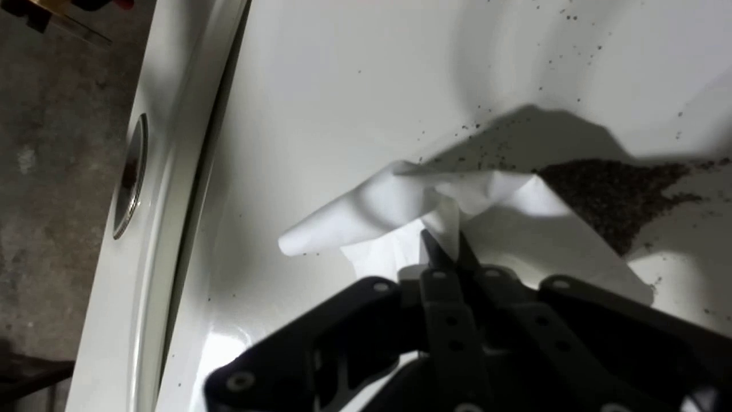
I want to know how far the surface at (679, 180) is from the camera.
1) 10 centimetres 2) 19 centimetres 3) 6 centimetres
2

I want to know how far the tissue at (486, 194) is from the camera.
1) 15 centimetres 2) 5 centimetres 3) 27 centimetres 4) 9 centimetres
1

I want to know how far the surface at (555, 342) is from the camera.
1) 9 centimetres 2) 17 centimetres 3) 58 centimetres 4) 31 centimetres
1

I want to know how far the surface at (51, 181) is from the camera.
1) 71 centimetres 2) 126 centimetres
2

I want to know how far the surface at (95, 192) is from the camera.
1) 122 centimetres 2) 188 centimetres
1

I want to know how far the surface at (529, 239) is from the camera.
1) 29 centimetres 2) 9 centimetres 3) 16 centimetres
3

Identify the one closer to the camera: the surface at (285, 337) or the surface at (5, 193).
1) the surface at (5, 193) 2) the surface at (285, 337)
2

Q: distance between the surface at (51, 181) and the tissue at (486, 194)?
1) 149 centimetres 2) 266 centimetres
1

